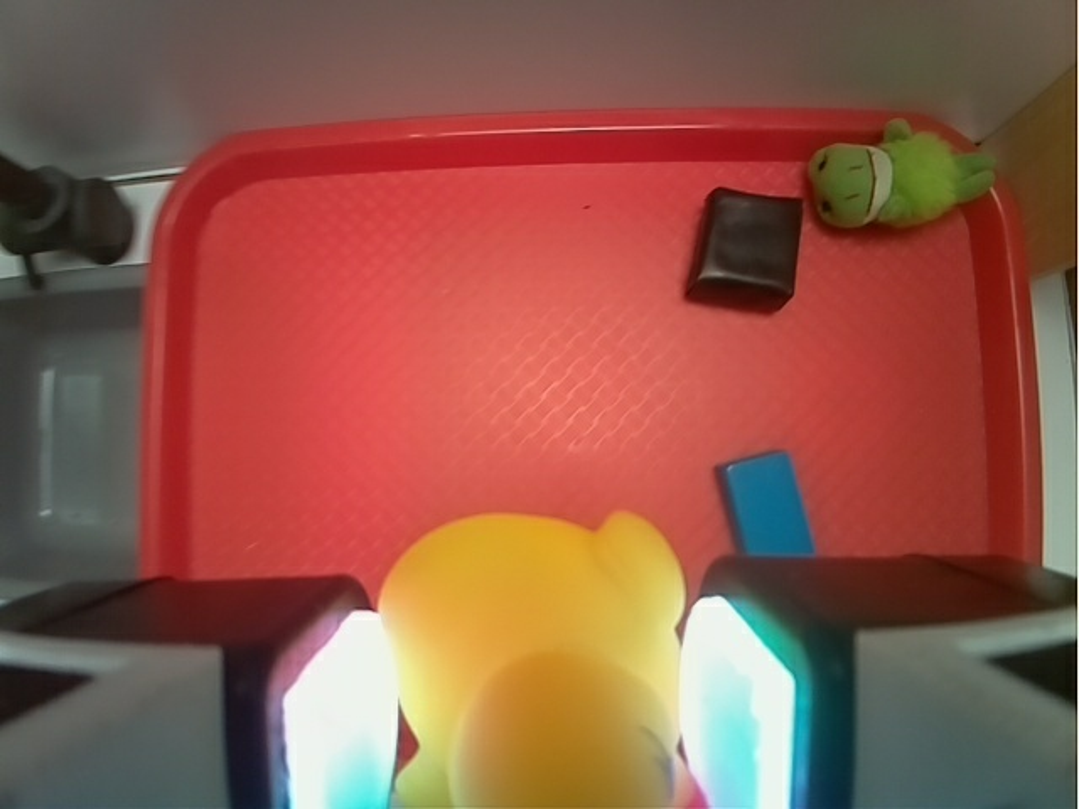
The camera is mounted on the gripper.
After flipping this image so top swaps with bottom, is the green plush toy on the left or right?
Right
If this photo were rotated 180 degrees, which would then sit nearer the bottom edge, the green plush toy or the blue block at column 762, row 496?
The green plush toy
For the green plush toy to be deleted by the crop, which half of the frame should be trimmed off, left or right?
Right
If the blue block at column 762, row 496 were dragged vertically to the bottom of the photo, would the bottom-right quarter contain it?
Yes
